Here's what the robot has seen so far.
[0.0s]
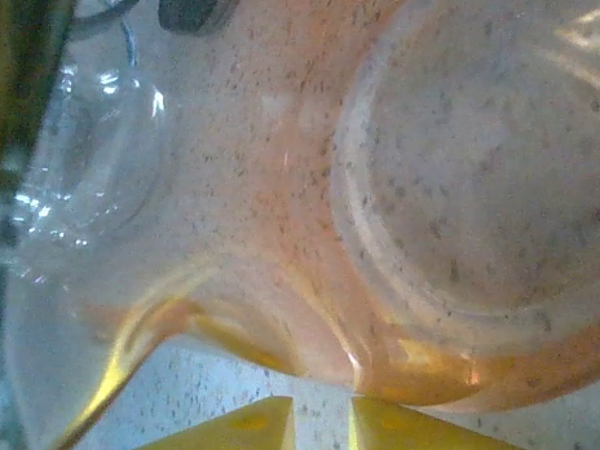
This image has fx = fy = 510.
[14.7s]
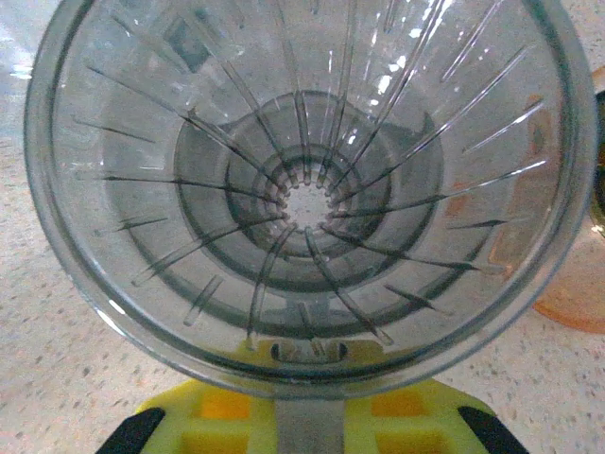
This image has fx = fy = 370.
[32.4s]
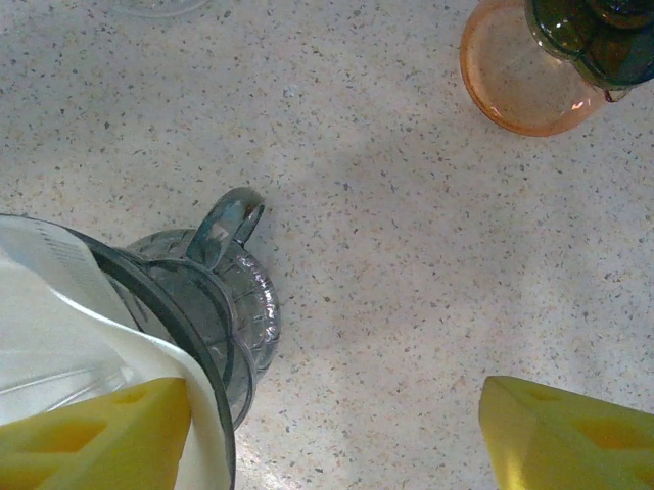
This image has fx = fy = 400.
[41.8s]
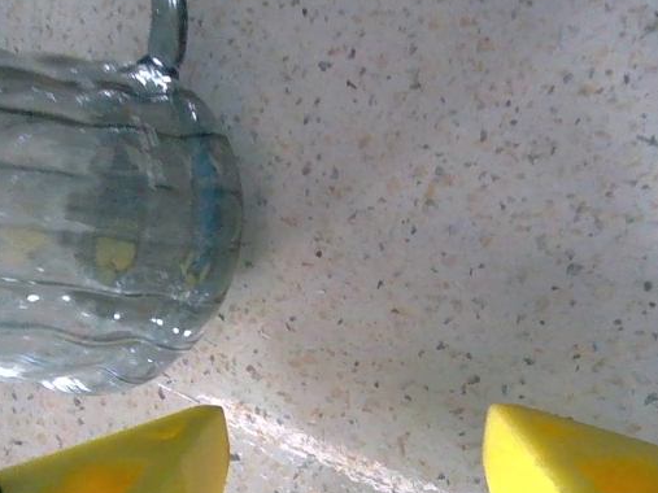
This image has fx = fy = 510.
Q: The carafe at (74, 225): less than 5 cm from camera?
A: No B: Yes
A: A
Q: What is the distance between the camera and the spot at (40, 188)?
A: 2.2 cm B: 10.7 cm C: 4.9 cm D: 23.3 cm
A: B
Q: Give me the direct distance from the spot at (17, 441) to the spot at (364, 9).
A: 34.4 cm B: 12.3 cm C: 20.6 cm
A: C
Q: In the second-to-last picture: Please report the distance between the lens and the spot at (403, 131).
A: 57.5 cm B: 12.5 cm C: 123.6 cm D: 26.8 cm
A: D
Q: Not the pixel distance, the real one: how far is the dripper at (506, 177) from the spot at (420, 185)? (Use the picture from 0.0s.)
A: 2.1 cm.
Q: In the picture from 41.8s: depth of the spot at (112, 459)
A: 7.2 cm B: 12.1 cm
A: A
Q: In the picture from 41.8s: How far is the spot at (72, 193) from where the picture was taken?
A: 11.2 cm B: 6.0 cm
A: A
